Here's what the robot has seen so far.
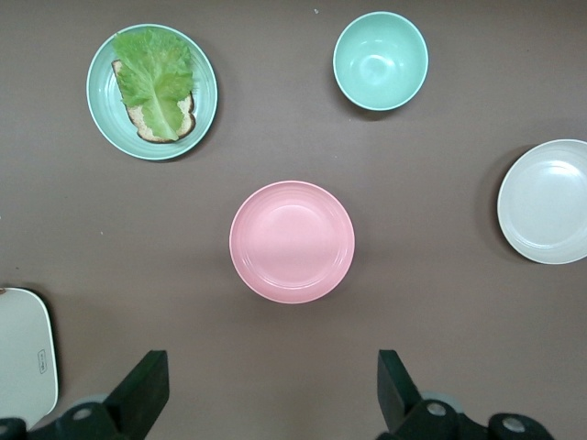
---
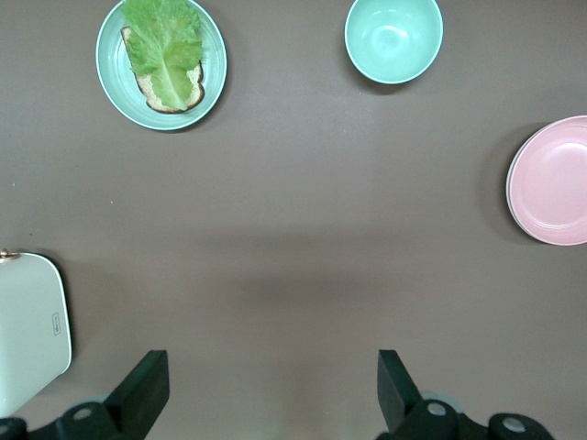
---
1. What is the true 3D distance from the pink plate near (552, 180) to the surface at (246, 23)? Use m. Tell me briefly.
As the crow flies, the pink plate near (552, 180) to the surface at (246, 23) is 0.532 metres.
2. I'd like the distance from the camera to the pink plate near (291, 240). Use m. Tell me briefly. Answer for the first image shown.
Seen from the camera, the pink plate near (291, 240) lies at a depth of 0.582 metres.
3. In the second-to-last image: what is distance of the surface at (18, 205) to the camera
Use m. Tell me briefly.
Measured from the camera, the surface at (18, 205) is 0.583 metres away.
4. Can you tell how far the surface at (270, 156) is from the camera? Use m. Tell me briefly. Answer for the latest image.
Looking through the camera, the surface at (270, 156) is about 0.572 metres away.
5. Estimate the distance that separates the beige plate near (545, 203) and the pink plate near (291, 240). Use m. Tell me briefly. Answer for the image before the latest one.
Between the beige plate near (545, 203) and the pink plate near (291, 240), the distance is 0.409 metres.
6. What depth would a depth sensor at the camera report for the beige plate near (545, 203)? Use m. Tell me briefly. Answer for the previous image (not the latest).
Looking through the camera, the beige plate near (545, 203) is about 0.560 metres away.
